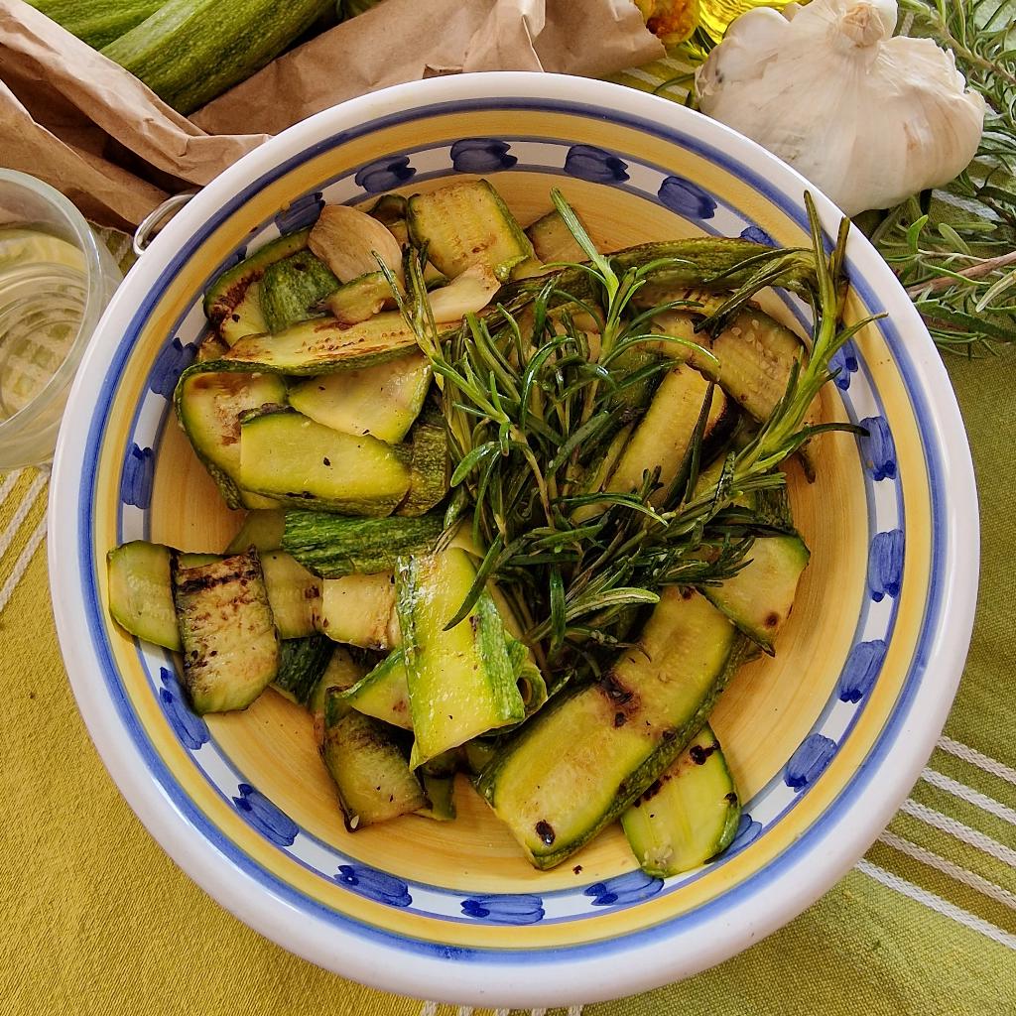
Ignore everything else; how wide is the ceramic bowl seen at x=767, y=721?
For the ceramic bowl seen at x=767, y=721, the width is 22.4 cm.

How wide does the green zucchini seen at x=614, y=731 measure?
For the green zucchini seen at x=614, y=731, the width is 2.9 cm.

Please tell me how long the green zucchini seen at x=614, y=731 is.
The longest visible dimension of the green zucchini seen at x=614, y=731 is 7.2 cm.

